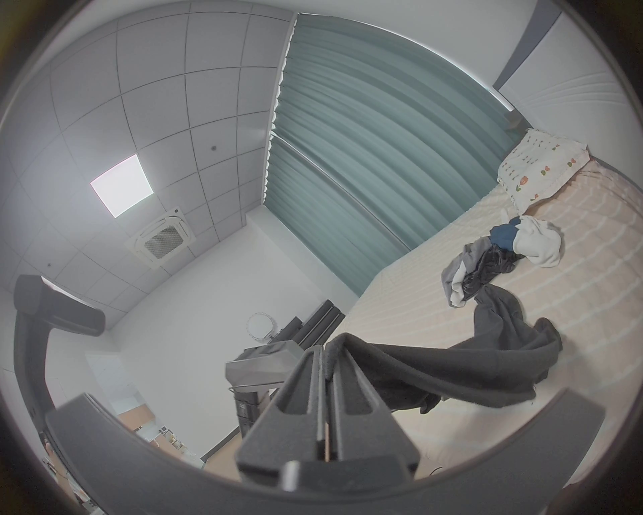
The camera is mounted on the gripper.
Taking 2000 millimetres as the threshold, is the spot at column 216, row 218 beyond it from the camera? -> Yes.
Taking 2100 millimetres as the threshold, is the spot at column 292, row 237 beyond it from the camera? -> Yes.
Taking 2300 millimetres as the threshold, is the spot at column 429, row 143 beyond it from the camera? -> No.
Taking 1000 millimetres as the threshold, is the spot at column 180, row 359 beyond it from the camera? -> Yes.
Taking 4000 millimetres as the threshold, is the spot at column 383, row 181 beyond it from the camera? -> No.
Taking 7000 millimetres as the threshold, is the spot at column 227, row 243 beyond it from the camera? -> No.
